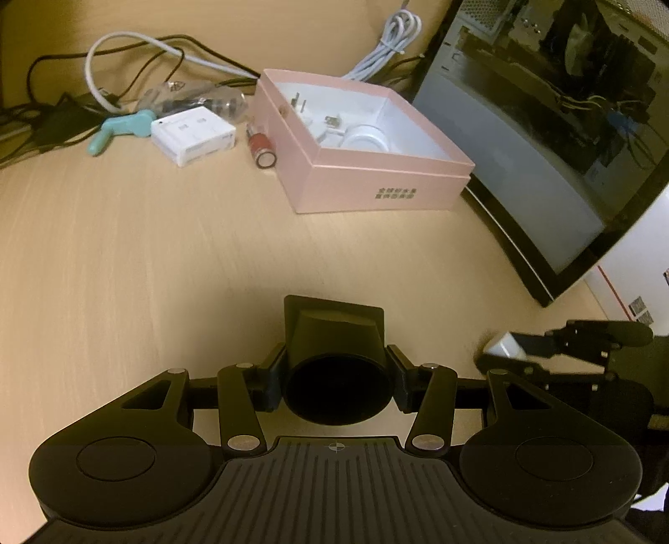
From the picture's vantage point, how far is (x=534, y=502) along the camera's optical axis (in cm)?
3.8

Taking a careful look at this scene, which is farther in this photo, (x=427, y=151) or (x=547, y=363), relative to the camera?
(x=427, y=151)

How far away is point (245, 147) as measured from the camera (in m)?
0.310

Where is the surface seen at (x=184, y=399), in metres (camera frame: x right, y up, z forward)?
(-0.043, -0.034, 0.076)

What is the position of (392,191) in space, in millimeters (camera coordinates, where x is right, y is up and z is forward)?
(53, 81, 293)

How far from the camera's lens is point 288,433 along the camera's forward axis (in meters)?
0.159

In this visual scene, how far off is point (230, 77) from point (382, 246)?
316 millimetres

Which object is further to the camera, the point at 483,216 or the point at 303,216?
the point at 483,216

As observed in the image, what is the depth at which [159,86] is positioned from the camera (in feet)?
0.823

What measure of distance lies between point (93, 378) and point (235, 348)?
0.307 ft

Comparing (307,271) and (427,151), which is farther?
(427,151)

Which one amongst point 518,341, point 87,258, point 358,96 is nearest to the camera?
point 87,258

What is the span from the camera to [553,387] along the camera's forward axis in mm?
161

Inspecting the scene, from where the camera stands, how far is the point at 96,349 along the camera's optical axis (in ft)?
0.476

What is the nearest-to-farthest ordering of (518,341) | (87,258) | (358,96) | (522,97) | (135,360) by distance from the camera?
(135,360)
(87,258)
(518,341)
(522,97)
(358,96)

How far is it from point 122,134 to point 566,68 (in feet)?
1.683

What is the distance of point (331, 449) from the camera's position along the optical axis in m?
0.061

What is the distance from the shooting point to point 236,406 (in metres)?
0.073

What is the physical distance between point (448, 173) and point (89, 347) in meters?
0.346

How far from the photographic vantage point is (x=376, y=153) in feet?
0.802

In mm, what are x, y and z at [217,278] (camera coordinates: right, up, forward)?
(-82, -2, 205)

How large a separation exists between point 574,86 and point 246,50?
0.415m

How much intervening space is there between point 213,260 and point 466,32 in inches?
18.88
